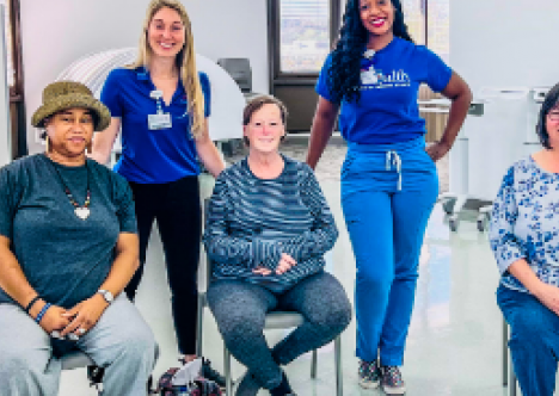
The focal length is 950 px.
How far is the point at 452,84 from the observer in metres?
3.54

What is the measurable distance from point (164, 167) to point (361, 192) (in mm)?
696

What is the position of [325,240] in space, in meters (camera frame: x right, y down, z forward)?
(0.15, 0.14, 3.20)

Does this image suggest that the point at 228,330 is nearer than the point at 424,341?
Yes

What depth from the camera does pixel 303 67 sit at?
36.7 feet

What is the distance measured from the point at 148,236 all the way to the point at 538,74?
404cm

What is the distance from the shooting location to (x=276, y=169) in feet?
10.5

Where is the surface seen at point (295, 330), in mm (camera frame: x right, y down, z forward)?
(54, 431, 3124)

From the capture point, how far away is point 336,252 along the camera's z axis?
233 inches

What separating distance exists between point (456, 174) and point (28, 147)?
4.73 m

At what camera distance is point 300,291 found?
124 inches

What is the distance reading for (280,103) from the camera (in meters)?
3.28

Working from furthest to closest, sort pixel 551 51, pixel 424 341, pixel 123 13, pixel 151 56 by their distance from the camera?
pixel 123 13, pixel 551 51, pixel 424 341, pixel 151 56

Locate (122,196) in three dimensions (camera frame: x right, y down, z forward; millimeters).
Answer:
(-483, -7, 2984)

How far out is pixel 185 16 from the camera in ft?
10.9

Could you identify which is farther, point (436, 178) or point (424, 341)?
point (424, 341)

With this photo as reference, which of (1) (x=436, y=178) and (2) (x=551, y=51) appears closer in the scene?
(1) (x=436, y=178)

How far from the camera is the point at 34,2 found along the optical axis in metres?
9.62

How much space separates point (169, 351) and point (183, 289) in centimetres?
68

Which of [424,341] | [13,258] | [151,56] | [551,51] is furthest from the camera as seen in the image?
[551,51]

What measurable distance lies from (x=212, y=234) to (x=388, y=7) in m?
1.03

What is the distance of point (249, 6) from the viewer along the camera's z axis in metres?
11.0

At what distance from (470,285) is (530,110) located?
1995mm
